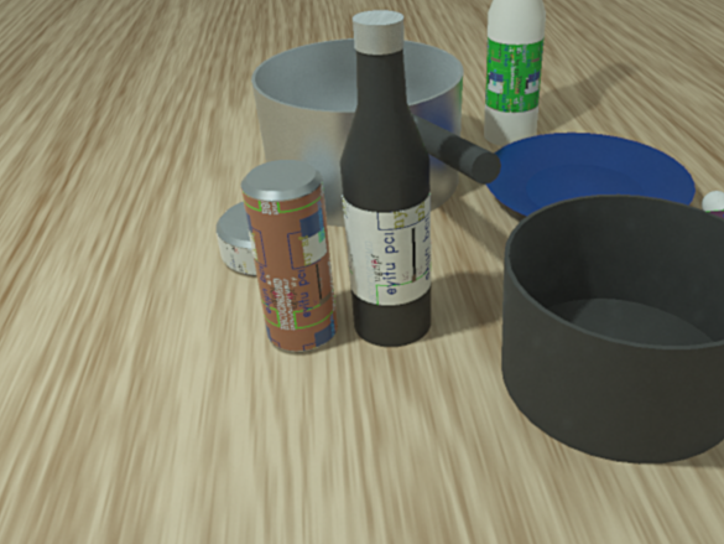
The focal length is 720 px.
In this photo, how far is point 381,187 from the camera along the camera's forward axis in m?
0.46

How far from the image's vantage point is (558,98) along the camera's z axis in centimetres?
90.6

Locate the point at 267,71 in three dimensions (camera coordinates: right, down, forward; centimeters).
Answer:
(-9.3, -19.9, 72.7)

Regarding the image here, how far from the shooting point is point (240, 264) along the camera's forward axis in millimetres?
615

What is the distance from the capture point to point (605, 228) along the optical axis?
0.53 m

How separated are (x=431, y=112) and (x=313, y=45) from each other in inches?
7.72

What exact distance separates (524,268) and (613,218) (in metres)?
0.08

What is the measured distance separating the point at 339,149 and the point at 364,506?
31.9cm

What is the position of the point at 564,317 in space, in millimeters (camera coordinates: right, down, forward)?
(155, 35, 544)

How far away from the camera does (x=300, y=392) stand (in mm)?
504

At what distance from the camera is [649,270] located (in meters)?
0.53

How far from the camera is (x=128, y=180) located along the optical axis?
78.1 centimetres

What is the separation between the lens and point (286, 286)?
49.9 centimetres

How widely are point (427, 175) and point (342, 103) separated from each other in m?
0.36

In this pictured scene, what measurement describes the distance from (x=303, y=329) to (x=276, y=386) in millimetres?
44

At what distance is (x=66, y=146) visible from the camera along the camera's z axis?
0.86 metres

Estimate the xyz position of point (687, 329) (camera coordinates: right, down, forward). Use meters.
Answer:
(0.243, 0.043, 0.523)

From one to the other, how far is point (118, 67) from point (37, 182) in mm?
352
